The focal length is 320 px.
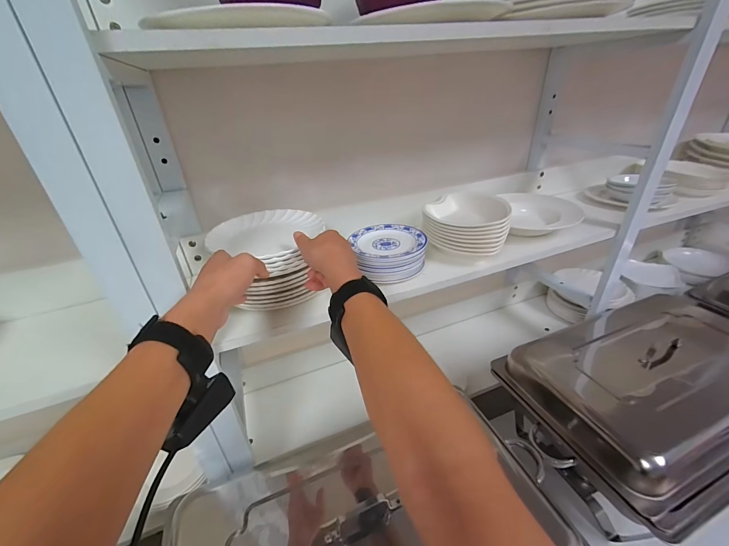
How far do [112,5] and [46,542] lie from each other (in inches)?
24.49

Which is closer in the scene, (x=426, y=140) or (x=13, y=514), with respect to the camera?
(x=13, y=514)

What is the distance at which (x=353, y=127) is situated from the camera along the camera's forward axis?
0.801m

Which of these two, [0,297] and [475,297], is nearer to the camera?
[0,297]

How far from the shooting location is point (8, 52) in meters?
0.253

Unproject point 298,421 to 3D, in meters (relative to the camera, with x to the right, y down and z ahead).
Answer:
(-0.159, 0.355, 0.763)

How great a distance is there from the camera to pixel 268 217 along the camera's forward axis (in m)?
0.625

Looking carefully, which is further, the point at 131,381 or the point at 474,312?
the point at 474,312

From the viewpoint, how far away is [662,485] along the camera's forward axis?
47.6 cm

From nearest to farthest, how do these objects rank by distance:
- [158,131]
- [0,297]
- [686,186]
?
[158,131] < [0,297] < [686,186]

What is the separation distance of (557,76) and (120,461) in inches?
41.66

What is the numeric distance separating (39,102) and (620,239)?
0.967 meters

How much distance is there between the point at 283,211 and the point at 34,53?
397 mm

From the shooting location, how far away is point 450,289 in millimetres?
1137

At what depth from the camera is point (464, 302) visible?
1.126 m

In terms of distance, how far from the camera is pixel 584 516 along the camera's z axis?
63.2 cm

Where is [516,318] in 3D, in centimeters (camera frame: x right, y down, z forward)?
(49.9, 15.1, 104.8)

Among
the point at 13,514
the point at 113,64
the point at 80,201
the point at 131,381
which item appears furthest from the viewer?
the point at 113,64

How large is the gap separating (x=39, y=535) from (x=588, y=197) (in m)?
1.160

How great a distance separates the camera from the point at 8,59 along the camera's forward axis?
0.835ft

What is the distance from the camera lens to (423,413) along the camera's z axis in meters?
0.226

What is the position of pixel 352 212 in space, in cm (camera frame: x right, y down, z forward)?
(-3.1, -16.0, 83.7)

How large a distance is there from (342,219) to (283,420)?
0.514 metres
